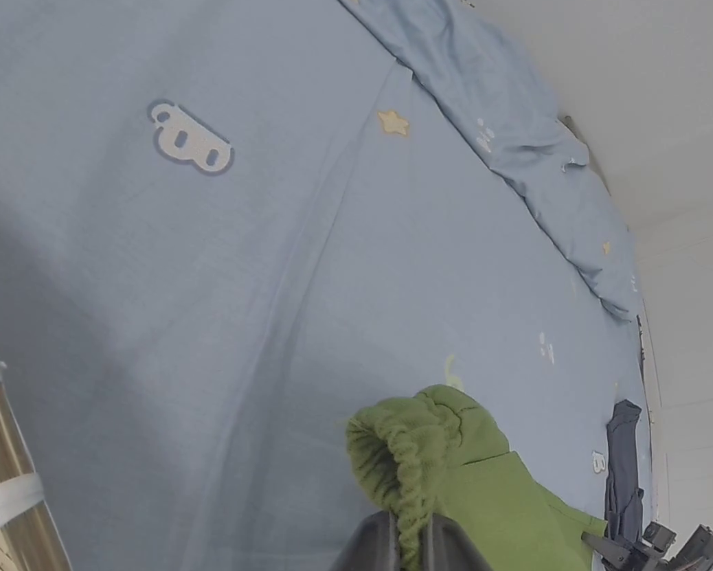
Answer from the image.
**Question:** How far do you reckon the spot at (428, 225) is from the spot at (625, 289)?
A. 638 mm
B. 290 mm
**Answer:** A

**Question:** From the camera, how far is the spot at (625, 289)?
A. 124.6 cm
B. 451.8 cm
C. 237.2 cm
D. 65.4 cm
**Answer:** D

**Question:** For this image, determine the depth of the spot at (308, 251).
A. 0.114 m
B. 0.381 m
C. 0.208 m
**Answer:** C

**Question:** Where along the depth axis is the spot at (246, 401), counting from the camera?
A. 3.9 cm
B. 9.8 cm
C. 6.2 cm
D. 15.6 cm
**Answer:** D

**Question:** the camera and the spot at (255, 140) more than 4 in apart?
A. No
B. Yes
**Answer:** B

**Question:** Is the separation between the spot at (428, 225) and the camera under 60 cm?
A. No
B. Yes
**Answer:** B

